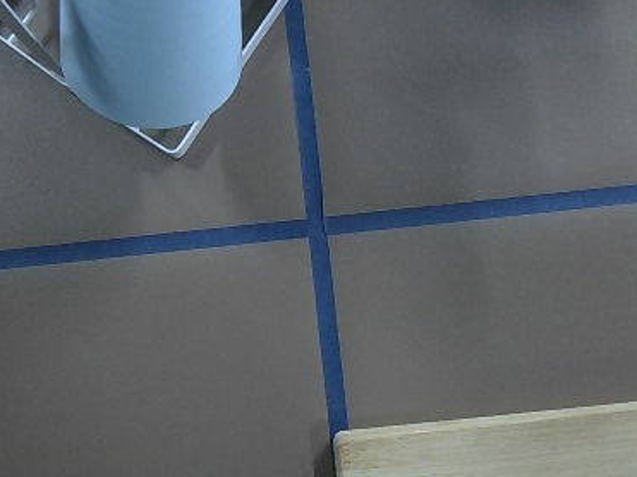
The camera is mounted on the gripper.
Prompt: Depth to the spot at pixel [507, 2], please. (in centimetres) Tell me briefly.
Response: Roughly 43 centimeters from the viewpoint.

Prompt: Depth of the spot at pixel [148, 78] from the viewer? (in centimetres) Tell me briefly.
Response: Somewhere near 30 centimeters.

Prompt: How far does the spot at pixel [239, 174] lie from the point of view of this shot? (in centimetres) Tell me briefly.
Response: Roughly 41 centimeters.

Prompt: What is the depth value of the spot at pixel [72, 316]? (in centimetres) Tell me briefly.
Response: Maybe 40 centimeters.

Prompt: Is the spot at pixel [193, 400] at less than 26 centimeters from the camera? (Y/N)
Response: N.

Prompt: Estimate depth: the spot at pixel [6, 448]. (in centimetres) Tell me briefly.
Response: Maybe 39 centimeters.

Prompt: What's the z-distance of the spot at pixel [582, 59] from the camera? (in centimetres) Answer in a sentence.
Response: The depth is 43 centimeters.

